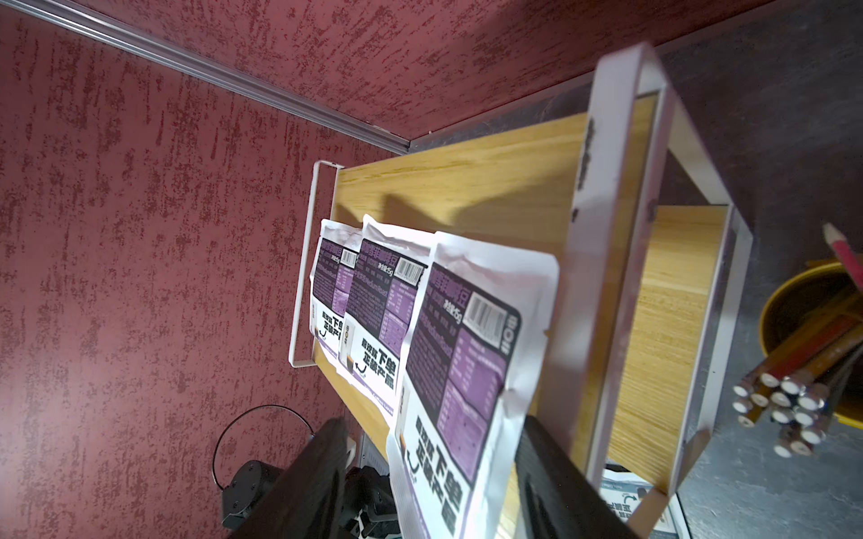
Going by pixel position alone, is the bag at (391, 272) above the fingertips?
yes
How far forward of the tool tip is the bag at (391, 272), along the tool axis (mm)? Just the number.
111
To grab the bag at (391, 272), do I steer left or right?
left
